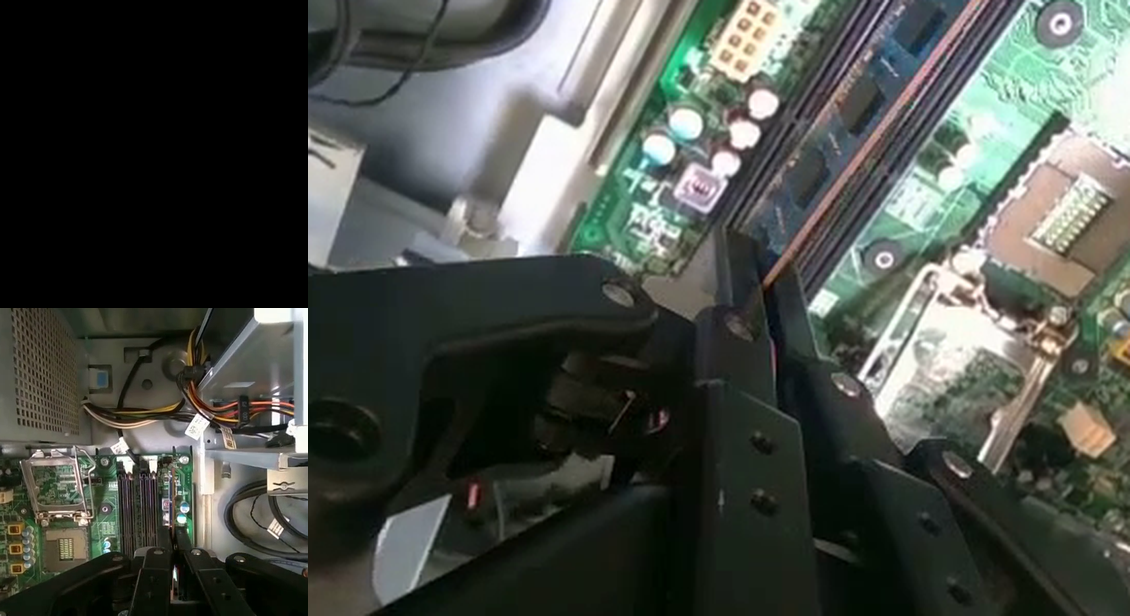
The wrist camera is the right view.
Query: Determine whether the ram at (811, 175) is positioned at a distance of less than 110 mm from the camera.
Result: nope
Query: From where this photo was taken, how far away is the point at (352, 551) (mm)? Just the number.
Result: 68
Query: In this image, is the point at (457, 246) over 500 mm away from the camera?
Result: nope
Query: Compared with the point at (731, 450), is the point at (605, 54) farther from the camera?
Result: yep
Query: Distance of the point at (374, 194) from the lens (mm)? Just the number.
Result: 222
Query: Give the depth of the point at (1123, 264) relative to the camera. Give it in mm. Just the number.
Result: 235
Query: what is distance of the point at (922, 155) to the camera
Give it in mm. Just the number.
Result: 219
